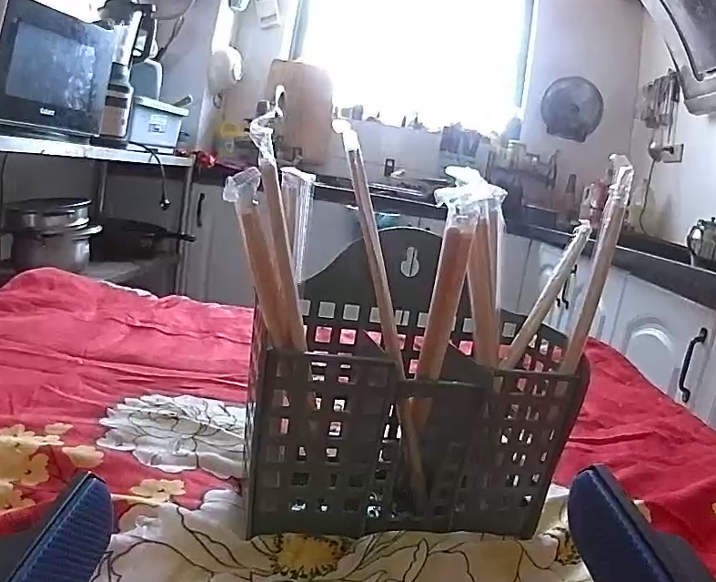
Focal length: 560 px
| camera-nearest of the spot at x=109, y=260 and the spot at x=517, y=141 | the spot at x=109, y=260 |
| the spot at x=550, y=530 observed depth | 0.30 m |
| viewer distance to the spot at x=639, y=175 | 2.23 m |
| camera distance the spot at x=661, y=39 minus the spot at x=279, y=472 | 1.86 m |
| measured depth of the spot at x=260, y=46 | 2.41 m |
